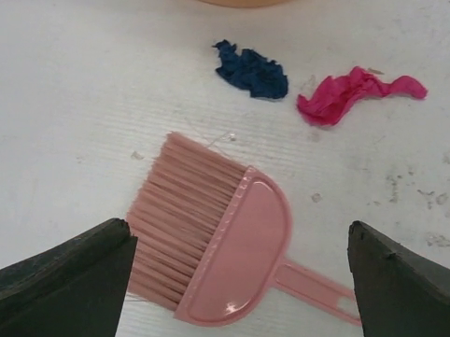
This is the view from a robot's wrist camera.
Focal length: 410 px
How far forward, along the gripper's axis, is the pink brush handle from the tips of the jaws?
5.4 centimetres
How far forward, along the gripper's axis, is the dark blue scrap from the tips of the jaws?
17.0 centimetres
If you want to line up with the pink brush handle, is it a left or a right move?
right
